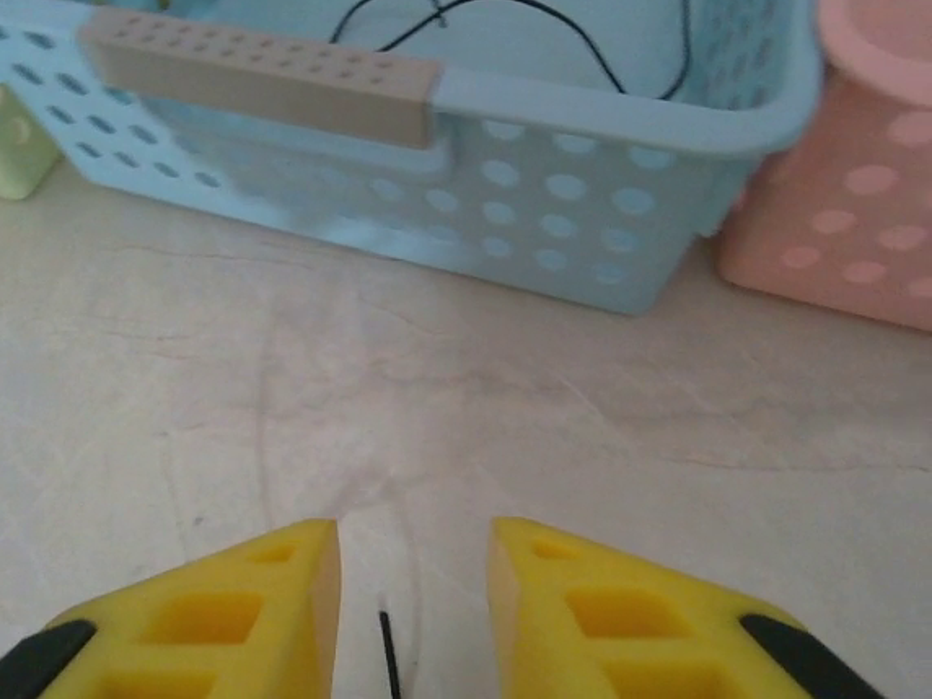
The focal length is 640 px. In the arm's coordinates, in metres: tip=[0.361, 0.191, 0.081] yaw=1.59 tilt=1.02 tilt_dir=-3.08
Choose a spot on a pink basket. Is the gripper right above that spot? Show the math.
Pink basket: pixel (831, 225)
Spot straight below the gripper: (431, 610)
Error right in the image ≈ 0.095 m
Error up in the image ≈ 0.073 m
Image right, in the arm's axes = (cos(yaw), sin(yaw)) = (cos(1.59), sin(1.59)) = (-0.019, 1.000)
Image up, in the arm's axes = (-sin(yaw), cos(yaw)) = (-1.000, -0.019)
Move = error right * image right + error up * image up = 0.095 * (-0.019, 1.000) + 0.073 * (-1.000, -0.019) = (-0.075, 0.094) m
Target = tip + move = (0.361, 0.191) + (-0.075, 0.094) = (0.286, 0.285) m
Length of the move = sqrt((-0.075)^2 + 0.094^2) = 0.120 m
Lined up (within 0.02 m)? 0.120 >= 0.02, so no
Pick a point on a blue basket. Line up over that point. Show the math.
Blue basket: pixel (549, 184)
Spot straight below the gripper: (431, 610)
Error right in the image ≈ 0.029 m
Error up in the image ≈ 0.075 m
Image right, in the arm's axes = (cos(yaw), sin(yaw)) = (cos(1.59), sin(1.59)) = (-0.019, 1.000)
Image up, in the arm's axes = (-sin(yaw), cos(yaw)) = (-1.000, -0.019)
Move = error right * image right + error up * image up = 0.029 * (-0.019, 1.000) + 0.075 * (-1.000, -0.019) = (-0.076, 0.028) m
Target = tip + move = (0.361, 0.191) + (-0.076, 0.028) = (0.285, 0.219) m
Length of the move = sqrt((-0.076)^2 + 0.028^2) = 0.081 m
Lined up already (within 0.02 m)? 0.081 >= 0.02, so no
